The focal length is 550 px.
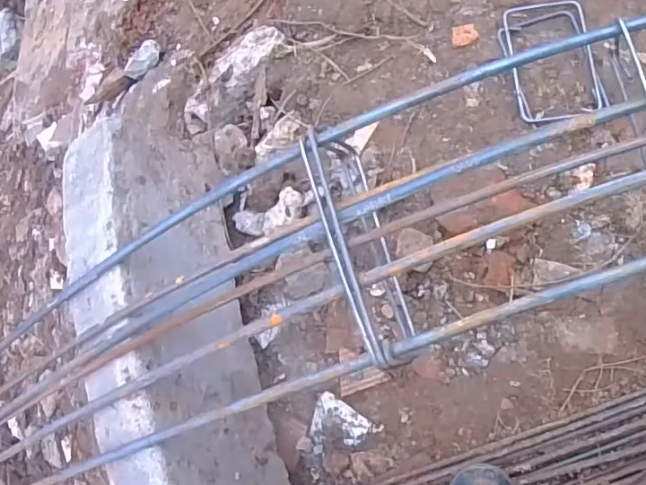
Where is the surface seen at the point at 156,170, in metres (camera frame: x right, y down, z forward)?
(-0.195, -0.085, 0.611)

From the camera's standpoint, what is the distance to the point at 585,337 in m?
0.54

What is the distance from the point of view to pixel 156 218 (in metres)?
0.59

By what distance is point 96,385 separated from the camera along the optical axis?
0.52 meters

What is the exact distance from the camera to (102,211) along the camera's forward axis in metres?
0.55

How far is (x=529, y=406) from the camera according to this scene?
21.61 inches

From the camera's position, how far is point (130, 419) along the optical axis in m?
0.49

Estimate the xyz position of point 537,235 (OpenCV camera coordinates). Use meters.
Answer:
(0.229, -0.010, 0.564)

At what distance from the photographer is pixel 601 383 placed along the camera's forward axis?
52.0cm

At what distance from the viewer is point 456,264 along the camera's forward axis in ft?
1.97

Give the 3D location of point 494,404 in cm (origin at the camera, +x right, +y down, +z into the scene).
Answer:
(18.6, 17.9, 57.0)

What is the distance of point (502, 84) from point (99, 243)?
468mm

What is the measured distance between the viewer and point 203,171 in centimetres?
69.9
